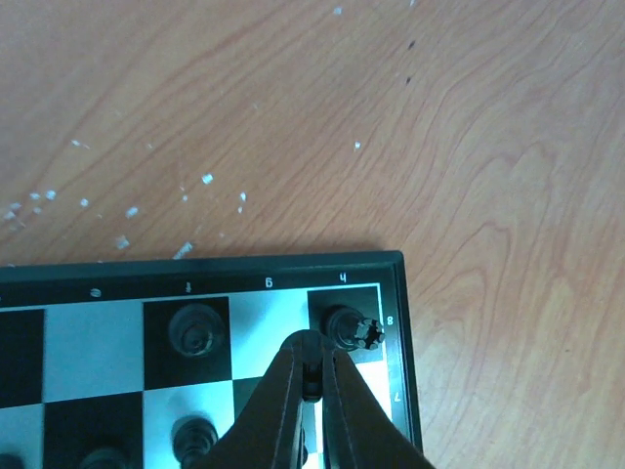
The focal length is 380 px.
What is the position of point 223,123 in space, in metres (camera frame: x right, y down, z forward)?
(-0.040, -0.052, 0.177)

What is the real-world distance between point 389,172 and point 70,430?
0.559ft

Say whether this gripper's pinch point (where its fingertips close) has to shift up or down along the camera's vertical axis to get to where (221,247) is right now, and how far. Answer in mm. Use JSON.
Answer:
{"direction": "up", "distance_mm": 30}

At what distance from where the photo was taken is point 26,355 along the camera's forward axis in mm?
129

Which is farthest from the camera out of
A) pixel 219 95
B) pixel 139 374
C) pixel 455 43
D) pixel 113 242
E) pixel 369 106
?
pixel 455 43

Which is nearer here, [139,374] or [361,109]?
[139,374]

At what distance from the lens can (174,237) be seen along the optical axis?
163 millimetres

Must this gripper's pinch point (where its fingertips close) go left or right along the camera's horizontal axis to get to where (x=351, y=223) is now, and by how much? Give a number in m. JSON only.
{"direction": "right", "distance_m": 0.019}

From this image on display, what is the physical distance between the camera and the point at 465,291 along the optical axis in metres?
0.20

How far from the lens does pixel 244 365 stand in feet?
0.48

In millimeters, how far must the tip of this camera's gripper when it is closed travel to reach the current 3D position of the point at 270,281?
64

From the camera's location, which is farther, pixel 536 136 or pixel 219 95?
pixel 536 136

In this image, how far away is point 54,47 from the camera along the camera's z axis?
163mm

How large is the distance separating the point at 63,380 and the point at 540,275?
22.9 cm

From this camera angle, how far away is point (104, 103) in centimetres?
16.5

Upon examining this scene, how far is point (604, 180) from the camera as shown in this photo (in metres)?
0.23

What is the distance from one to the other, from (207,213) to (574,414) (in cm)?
21.7

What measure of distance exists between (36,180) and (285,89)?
116 millimetres

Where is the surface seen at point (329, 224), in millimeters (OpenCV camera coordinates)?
(10, -5, 182)

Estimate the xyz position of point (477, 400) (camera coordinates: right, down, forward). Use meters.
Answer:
(0.083, 0.082, 0.188)

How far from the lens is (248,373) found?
0.15 m

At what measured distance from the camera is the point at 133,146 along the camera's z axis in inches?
6.49

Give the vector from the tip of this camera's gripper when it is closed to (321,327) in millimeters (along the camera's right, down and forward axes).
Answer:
(4, 3, 62)

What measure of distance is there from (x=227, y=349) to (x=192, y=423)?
0.092ft

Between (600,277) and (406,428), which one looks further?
(600,277)

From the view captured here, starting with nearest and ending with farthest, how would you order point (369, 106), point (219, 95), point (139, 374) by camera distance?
point (139, 374)
point (219, 95)
point (369, 106)

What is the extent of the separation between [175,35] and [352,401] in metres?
0.18
